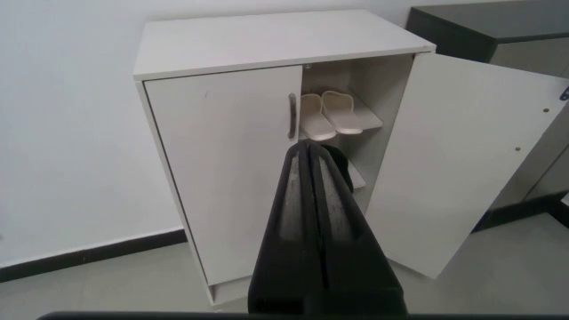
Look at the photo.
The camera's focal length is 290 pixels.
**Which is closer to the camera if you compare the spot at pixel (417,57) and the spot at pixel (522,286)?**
Checking the spot at pixel (417,57) against the spot at pixel (522,286), the one with less depth is the spot at pixel (417,57).

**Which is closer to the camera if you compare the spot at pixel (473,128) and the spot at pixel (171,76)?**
Checking the spot at pixel (473,128) against the spot at pixel (171,76), the one with less depth is the spot at pixel (171,76).

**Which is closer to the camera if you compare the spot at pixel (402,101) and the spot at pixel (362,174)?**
Checking the spot at pixel (402,101) against the spot at pixel (362,174), the one with less depth is the spot at pixel (402,101).

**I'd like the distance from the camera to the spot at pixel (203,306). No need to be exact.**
The camera sees the spot at pixel (203,306) at a depth of 874 millimeters.

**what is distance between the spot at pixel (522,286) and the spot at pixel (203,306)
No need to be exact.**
The Euclidean distance from the spot at pixel (522,286) to the spot at pixel (203,306) measures 1097 millimeters.

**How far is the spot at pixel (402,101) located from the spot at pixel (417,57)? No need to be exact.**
A straight line from the spot at pixel (402,101) to the spot at pixel (417,57) would be 89 millimeters long.

